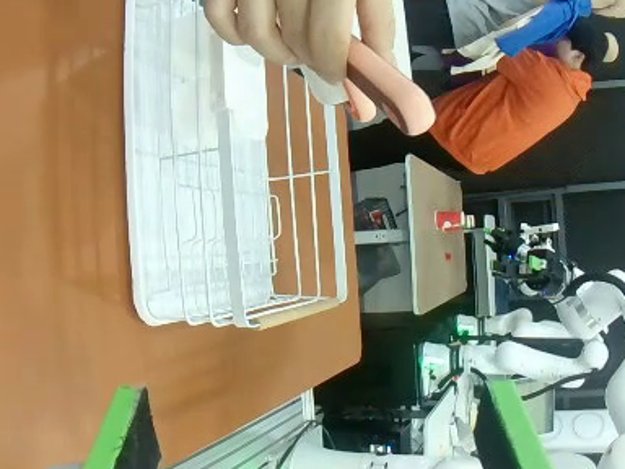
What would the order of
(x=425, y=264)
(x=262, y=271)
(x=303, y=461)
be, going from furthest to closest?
(x=425, y=264), (x=303, y=461), (x=262, y=271)

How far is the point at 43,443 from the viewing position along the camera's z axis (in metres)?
0.492

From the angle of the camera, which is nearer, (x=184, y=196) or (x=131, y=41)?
(x=131, y=41)

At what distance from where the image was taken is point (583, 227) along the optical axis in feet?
14.856

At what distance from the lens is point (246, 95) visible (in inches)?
24.33

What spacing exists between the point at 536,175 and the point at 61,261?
4664 mm

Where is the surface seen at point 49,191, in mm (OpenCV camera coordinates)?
(-254, -42, 533)

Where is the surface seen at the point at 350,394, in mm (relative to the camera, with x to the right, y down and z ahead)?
(154, 642, 2304)

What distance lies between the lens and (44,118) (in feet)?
1.738

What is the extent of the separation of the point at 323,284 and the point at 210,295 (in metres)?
0.394

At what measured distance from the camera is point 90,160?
58.9 cm

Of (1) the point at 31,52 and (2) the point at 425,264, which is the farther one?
(2) the point at 425,264

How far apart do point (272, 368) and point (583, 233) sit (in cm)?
428.0

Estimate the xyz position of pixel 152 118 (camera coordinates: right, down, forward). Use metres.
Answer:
(-0.193, -0.141, 0.687)

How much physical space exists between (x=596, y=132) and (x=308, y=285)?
4.216 m

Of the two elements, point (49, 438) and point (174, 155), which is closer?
point (49, 438)

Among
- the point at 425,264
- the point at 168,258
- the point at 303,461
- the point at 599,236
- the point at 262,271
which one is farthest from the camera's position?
the point at 599,236

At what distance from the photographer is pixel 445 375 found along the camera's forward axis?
2.210 metres

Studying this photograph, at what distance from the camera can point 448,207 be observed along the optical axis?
261.1cm

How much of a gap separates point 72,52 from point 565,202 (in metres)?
4.639

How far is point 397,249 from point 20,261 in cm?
238.0

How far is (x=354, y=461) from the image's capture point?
1094 mm

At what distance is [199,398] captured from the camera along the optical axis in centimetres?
73.3
